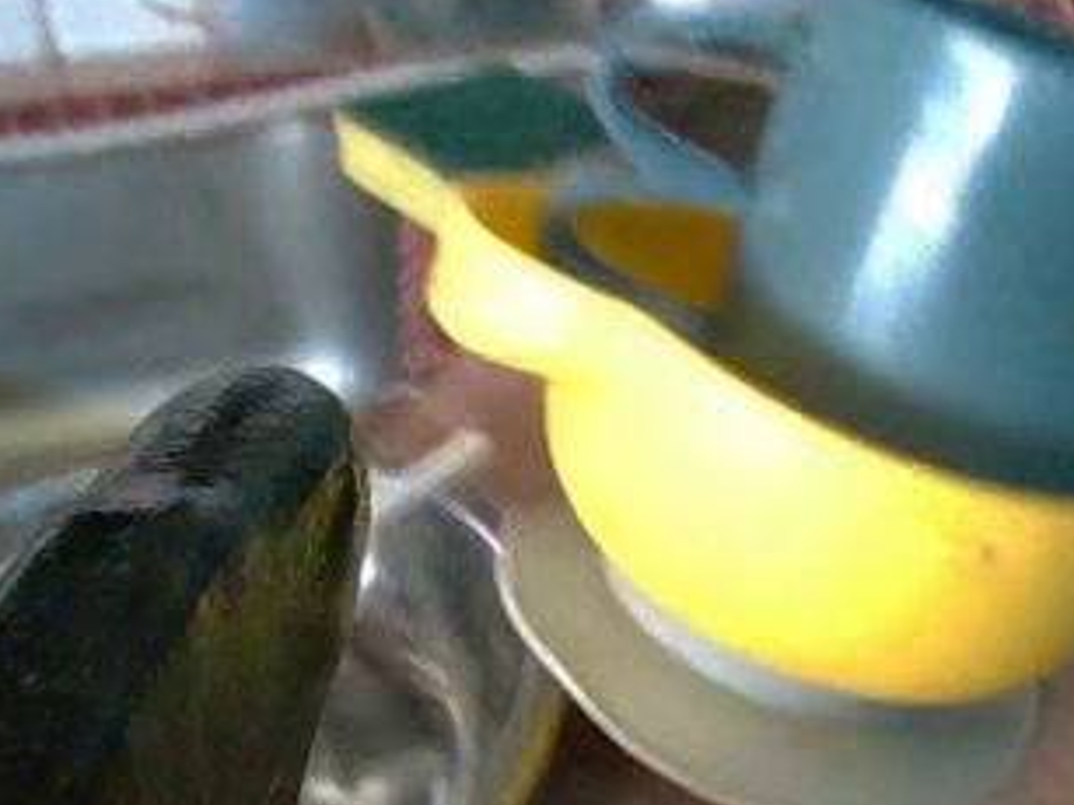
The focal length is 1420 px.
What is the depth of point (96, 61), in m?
0.62
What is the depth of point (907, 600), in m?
0.20
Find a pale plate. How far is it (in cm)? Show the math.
Location: (872, 775)
Edge pixels: (505, 603), (990, 793)
Size in pixels = √((990 - 505)² + (793 - 603)²) = 521 px
Physical size ≈ 8.4 cm
Depth = focal length × physical size / size in pixels = 1420 × 8.4 / 521 = 22.9 cm
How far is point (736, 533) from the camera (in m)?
0.20
